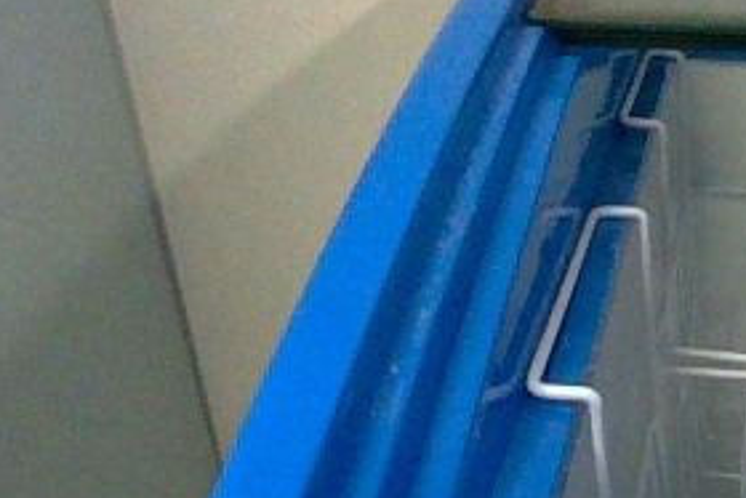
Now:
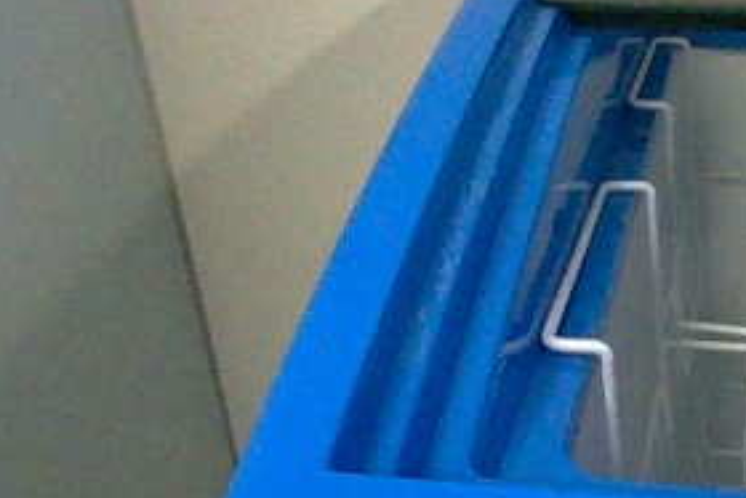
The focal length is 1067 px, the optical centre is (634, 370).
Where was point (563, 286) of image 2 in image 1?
[551, 322]
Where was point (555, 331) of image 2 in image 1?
[541, 374]
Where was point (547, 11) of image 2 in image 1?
[534, 30]
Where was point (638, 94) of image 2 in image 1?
[630, 112]
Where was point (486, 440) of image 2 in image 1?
out of view
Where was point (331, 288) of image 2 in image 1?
[298, 340]
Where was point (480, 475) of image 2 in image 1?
out of view
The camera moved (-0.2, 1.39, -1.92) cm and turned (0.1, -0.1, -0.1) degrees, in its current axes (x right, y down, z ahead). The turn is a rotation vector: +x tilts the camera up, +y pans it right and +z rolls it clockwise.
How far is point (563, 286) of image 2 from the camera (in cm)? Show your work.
Match in image 1: (551, 322)
Lens distortion: small
Without the rotation = (551, 322) rotated by (-0.1, 0.1, 0.1) degrees = (553, 324)
Disparity in y = 324 - 286 = 38 px
Pixels from centre = 324 - 370 = -46 px
Depth = (focal length × move down - pixels from centre × move ahead) / disparity = (1067 × 1.39 - (-46) × (-1.92)) / 38 = (1483.13 - 88.32) / 38 = 1394.81 / 38 = 36.7 cm
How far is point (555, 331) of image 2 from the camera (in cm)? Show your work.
Match in image 1: (541, 374)
Lens distortion: small
Without the rotation = (541, 374) rotated by (-0.1, 0.1, 0.1) degrees = (543, 376)
Disparity in y = 376 - 331 = 45 px
Pixels from centre = 376 - 370 = 6 px
Depth = (focal length × move down - pixels from centre × move ahead) / disparity = (1067 × 1.39 - 6 × (-1.92)) / 45 = (1483.13 - (-11.52)) / 45 = 1494.65 / 45 = 33.2 cm
